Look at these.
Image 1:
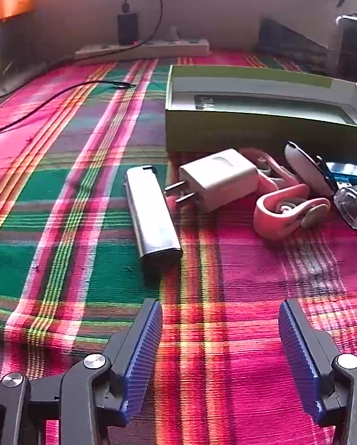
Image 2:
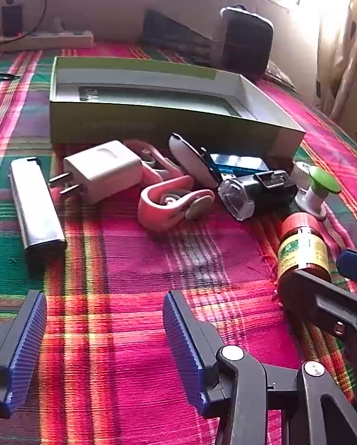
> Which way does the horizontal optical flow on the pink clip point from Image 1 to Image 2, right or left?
left
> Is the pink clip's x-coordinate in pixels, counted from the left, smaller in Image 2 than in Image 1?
yes
